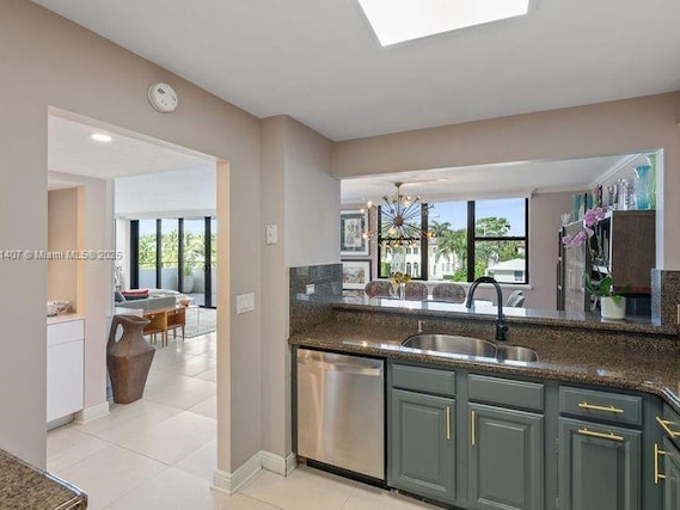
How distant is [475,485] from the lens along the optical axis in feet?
6.17

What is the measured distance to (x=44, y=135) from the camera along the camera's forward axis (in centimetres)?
135

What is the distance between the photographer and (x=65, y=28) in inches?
56.1

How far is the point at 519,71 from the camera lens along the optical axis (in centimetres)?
174

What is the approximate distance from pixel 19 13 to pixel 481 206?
236 inches

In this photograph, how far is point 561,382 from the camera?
1707 mm

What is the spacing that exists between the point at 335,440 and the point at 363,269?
5.00 meters

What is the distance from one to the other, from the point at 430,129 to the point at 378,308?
4.64ft

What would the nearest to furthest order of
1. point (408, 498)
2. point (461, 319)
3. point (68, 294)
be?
point (408, 498), point (461, 319), point (68, 294)

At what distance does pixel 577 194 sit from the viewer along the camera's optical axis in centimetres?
514

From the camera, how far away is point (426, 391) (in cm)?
201

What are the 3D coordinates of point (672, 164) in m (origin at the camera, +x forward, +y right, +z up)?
(1.94, 1.89, 0.52)

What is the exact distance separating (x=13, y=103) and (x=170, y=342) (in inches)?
207

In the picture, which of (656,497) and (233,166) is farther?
(233,166)

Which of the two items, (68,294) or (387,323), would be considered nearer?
(387,323)

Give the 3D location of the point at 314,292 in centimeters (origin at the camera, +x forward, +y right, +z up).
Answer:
(269, -19, -28)

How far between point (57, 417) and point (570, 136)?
4330 millimetres

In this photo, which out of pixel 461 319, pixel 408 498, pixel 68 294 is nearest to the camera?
pixel 408 498

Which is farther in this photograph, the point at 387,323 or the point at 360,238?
the point at 360,238

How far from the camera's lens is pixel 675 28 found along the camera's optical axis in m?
1.38

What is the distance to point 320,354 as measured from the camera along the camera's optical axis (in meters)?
2.33

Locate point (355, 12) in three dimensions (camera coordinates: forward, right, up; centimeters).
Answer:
(133, 6, 93)

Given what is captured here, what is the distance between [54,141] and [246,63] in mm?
1655
